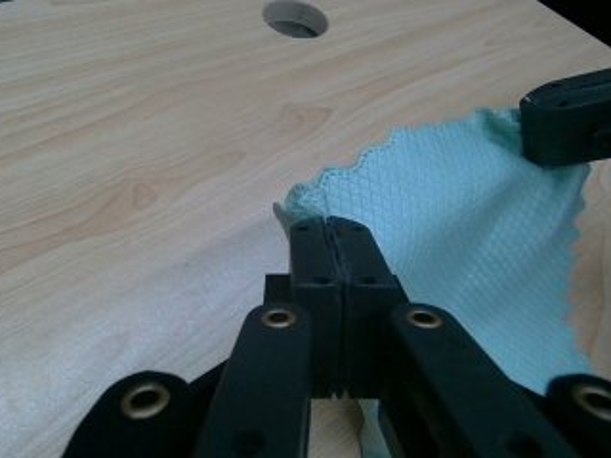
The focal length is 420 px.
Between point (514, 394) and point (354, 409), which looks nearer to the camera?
point (514, 394)

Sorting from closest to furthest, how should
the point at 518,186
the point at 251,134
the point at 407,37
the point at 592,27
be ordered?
1. the point at 518,186
2. the point at 251,134
3. the point at 407,37
4. the point at 592,27

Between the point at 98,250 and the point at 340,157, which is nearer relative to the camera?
the point at 98,250

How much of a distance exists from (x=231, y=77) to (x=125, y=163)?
3.66 inches

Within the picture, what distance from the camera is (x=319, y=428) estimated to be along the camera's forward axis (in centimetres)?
15.6

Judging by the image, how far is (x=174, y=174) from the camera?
20.7 cm

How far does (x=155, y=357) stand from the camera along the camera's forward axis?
0.516 ft

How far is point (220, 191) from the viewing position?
0.207 metres

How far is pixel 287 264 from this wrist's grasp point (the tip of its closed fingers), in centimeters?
8.0

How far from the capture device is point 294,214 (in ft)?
0.342

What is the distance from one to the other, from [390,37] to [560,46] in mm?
163

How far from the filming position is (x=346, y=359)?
7.5cm

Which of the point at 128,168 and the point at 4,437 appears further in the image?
the point at 128,168

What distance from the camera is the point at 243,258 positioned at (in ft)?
0.621

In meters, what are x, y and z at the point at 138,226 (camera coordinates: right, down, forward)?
(-0.077, -0.001, 0.187)

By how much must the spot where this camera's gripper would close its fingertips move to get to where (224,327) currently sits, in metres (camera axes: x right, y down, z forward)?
(-0.037, 0.033, 0.056)

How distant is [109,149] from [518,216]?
18.6cm

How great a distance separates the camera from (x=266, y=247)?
0.195 m

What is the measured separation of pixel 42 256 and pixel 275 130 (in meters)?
0.136

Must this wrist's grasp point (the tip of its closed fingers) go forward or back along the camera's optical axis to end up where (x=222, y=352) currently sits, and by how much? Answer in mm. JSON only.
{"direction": "forward", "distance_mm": 50}

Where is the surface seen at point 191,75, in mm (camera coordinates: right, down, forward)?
(-70, -94, 250)

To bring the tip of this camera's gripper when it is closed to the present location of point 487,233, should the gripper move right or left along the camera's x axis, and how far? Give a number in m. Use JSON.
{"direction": "right", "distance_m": 0.050}

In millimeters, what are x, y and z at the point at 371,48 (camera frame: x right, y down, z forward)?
(48, -132, 306)

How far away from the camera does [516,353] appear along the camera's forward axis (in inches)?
6.74

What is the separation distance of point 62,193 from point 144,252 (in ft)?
0.166

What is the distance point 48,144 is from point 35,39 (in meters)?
0.088

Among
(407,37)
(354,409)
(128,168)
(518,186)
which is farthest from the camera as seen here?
(407,37)
